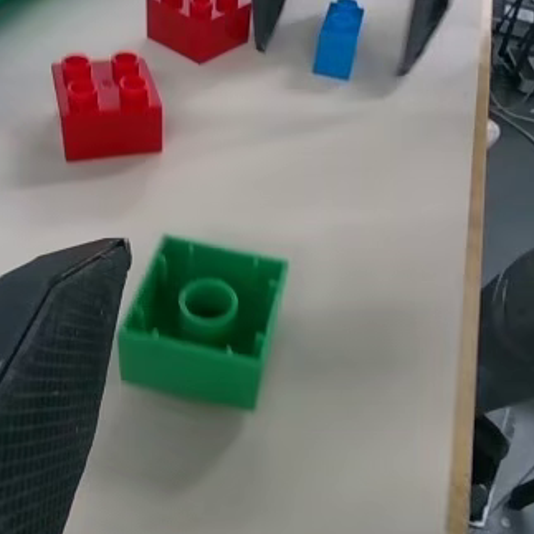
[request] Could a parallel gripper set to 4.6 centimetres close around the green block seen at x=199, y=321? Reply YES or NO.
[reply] YES
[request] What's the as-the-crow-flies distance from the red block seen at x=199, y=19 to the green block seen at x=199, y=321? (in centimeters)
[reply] 15.5 centimetres
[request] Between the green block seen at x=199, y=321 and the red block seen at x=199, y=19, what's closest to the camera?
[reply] the green block
